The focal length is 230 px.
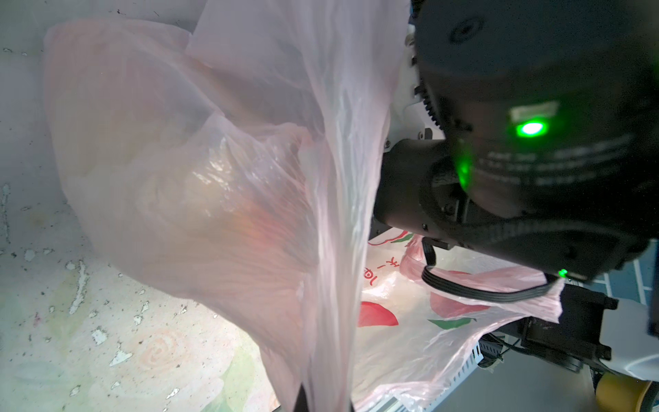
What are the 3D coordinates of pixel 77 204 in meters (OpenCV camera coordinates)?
(-0.200, -0.011, 0.187)

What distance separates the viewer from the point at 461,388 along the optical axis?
36.4 cm

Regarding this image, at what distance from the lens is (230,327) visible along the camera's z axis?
23.8cm

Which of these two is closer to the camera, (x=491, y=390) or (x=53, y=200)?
(x=53, y=200)

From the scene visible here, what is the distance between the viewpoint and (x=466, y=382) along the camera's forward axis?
1.207 ft

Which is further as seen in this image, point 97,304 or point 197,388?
point 197,388

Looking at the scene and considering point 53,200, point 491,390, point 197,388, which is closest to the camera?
point 53,200

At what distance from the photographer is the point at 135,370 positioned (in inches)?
8.13

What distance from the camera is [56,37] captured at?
171 millimetres

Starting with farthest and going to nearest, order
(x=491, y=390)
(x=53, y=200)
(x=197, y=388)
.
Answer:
(x=491, y=390), (x=197, y=388), (x=53, y=200)

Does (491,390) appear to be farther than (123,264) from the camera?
Yes

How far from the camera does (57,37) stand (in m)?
0.171

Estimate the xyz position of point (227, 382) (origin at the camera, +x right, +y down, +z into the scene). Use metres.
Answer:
(-0.097, 0.157, 0.236)

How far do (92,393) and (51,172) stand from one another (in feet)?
0.574

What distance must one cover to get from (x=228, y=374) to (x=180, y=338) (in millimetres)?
60

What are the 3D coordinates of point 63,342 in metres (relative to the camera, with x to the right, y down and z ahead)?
(-0.213, 0.095, 0.188)

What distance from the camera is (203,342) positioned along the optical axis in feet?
0.748

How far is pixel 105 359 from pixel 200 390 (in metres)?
0.086

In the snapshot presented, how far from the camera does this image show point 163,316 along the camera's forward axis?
0.215 meters

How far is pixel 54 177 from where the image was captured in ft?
0.604

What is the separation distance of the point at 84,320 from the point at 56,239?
0.067m

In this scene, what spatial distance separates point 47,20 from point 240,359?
31.7 centimetres

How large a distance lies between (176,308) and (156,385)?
66 mm
